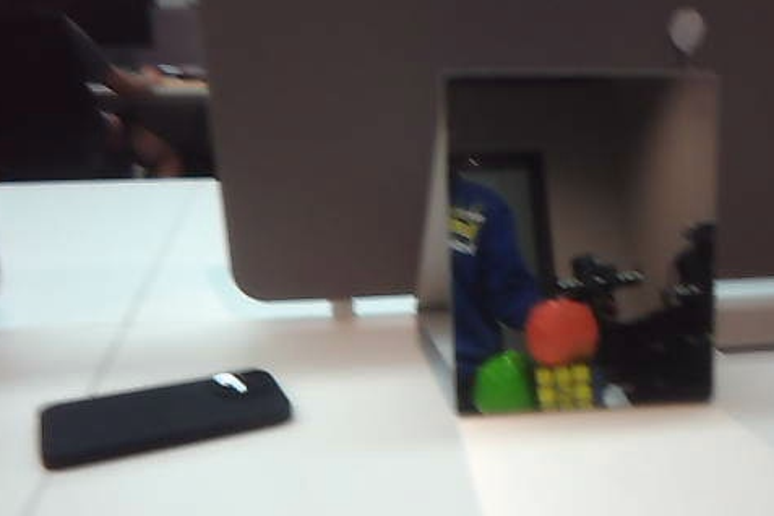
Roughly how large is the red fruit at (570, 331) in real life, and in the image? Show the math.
Actual span: about 5.3 cm
Opposite edges: (526, 331), (597, 331)
Span in pixels = 597 - 526 = 71 px
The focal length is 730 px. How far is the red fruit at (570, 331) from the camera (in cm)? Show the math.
Distance = focal length * actual span / span in pixels = 730 * 5.3 / 71 = 54.5 cm
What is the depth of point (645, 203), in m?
0.528
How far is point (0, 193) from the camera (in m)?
1.229
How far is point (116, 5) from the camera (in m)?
3.460
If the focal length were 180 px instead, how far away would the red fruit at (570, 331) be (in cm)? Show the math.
Distance = focal length * actual span / span in pixels = 180 * 5.3 / 71 = 13.4 cm
